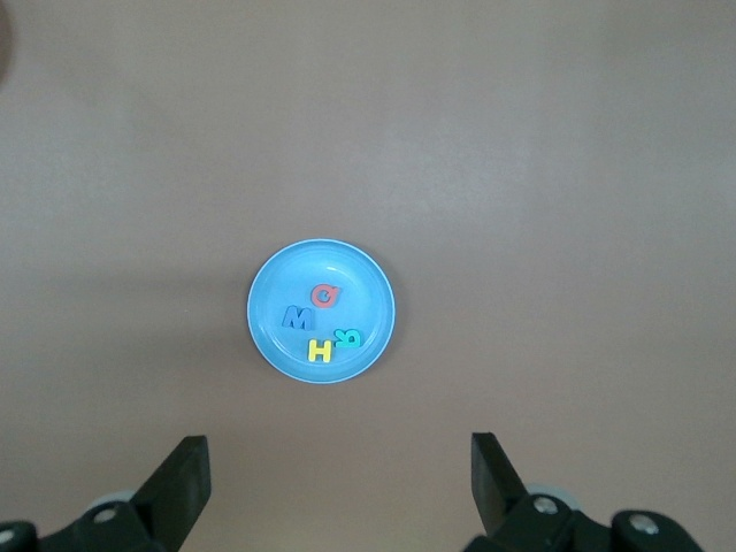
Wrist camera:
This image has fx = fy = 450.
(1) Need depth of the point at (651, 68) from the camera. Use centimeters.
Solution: 58.1
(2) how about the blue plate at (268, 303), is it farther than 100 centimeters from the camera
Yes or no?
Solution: No
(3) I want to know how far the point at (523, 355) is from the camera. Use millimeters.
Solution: 630
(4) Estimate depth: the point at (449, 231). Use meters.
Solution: 0.607
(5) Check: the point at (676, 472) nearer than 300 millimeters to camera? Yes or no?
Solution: No
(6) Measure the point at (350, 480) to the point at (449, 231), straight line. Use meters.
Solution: 0.388
